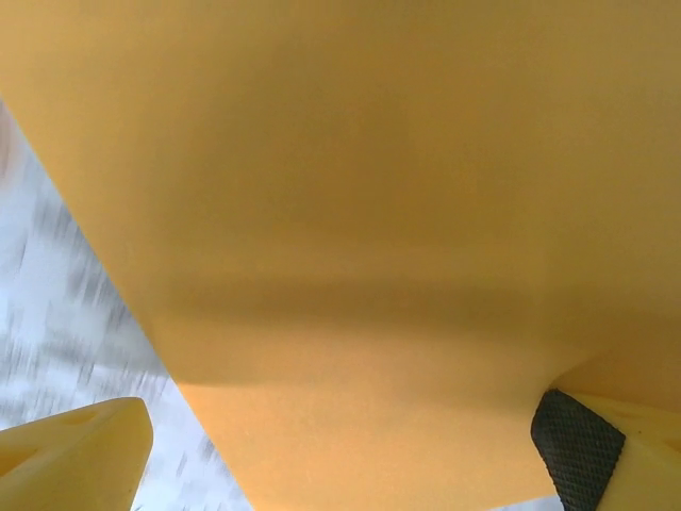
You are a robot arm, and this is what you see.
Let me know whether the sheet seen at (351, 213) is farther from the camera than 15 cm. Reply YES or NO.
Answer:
NO
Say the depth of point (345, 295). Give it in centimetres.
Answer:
9.0 cm
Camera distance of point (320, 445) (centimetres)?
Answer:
10.4 cm
